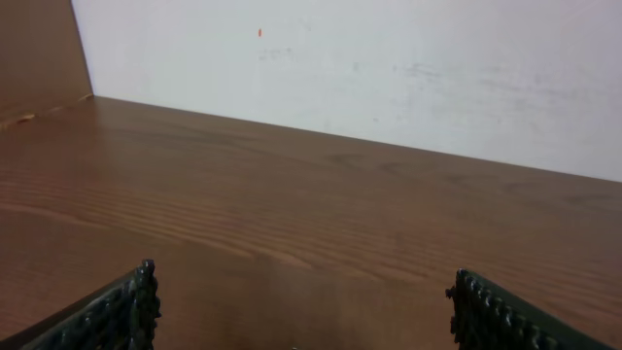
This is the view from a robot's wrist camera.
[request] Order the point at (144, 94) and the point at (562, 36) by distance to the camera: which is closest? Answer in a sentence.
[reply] Looking at the point at (144, 94) and the point at (562, 36), what sits nearer the lens is the point at (562, 36).
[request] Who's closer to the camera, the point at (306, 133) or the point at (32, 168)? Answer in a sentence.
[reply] Comparing how far the point at (306, 133) and the point at (32, 168) are from the camera, the nearer is the point at (32, 168).
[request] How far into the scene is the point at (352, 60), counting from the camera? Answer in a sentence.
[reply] The point at (352, 60) lies at roughly 55.6 centimetres from the camera.
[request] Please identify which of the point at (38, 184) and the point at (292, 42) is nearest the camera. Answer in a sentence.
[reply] In the depth comparison of the point at (38, 184) and the point at (292, 42), the closer one is the point at (38, 184).
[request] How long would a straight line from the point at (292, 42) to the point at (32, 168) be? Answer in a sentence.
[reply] The vector from the point at (292, 42) to the point at (32, 168) has a length of 42.6 centimetres.
